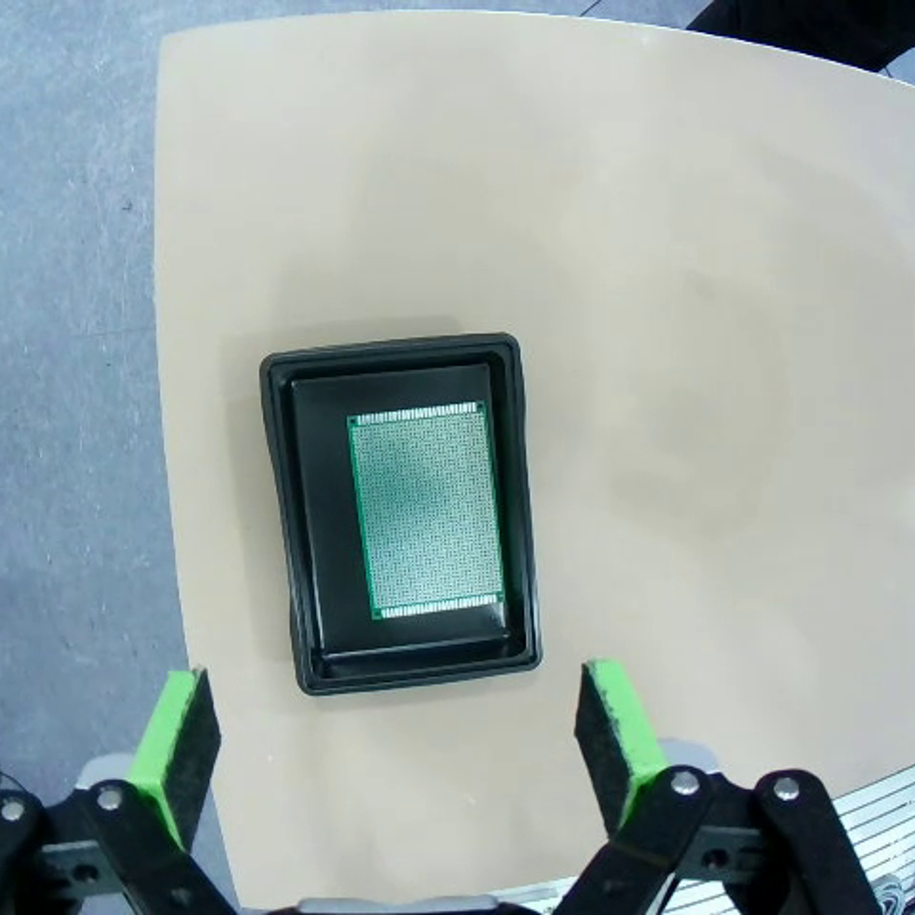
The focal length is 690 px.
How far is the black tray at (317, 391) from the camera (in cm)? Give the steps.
True size ≈ 19.1 cm
Opposite edges: (386, 341), (424, 684)
Size in pixels = √((424 - 386)² + (684 - 341)²) = 345 px
Distance = focal length × true size / size in pixels = 690 × 19.1 / 345 = 38.2 cm
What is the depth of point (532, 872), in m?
0.42
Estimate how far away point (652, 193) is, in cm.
39.4
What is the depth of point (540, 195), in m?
0.39
